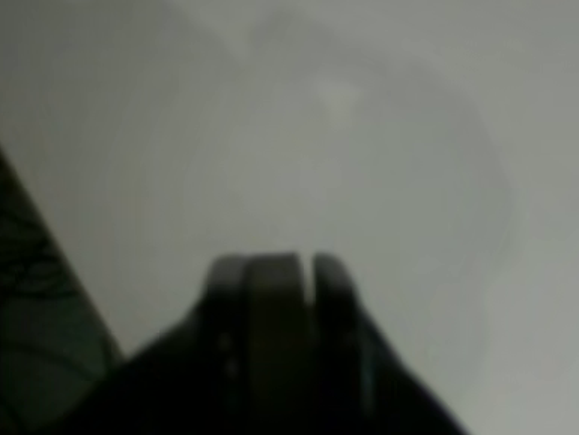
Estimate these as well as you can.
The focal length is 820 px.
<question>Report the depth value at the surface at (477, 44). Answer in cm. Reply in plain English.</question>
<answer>25.2 centimeters or so.</answer>
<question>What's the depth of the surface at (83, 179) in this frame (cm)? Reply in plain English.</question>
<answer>20.9 centimeters from the camera.</answer>
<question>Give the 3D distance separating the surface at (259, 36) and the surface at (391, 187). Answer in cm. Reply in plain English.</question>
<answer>Around 5.5 centimeters.</answer>
